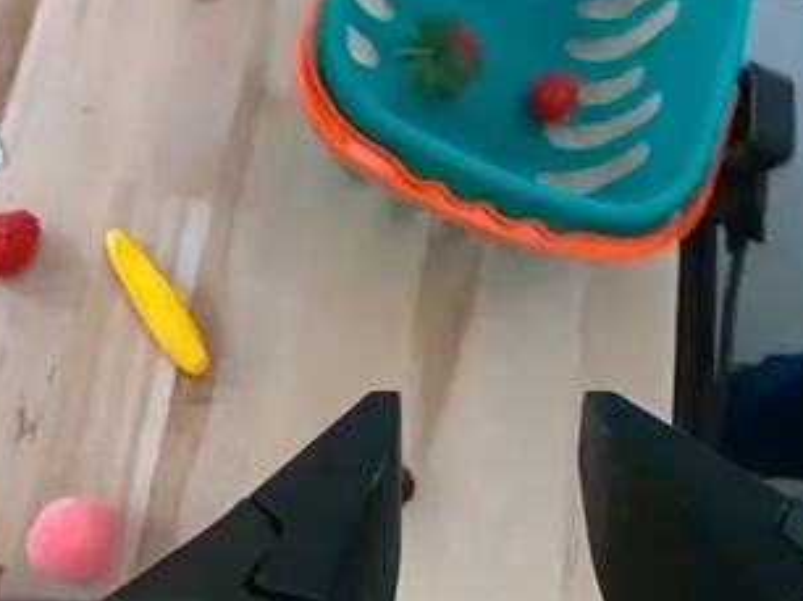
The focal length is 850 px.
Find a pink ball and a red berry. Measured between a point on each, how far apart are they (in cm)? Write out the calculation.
Pink ball: at (77, 539), depth ≈ 29.9 cm
Red berry: at (3, 240), depth ≈ 31.7 cm
Gap in the image plane ≈ 11.2 cm
Depth gap = 31.7 - 29.9 = 1.8 cm
Distance = sqrt(gap in the image plane^2 + depth gap^2) = sqrt(11.2^2 + 1.8^2) = 11.3 cm
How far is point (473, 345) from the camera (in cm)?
38.4
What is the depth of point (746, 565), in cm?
6.4
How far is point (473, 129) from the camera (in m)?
0.41
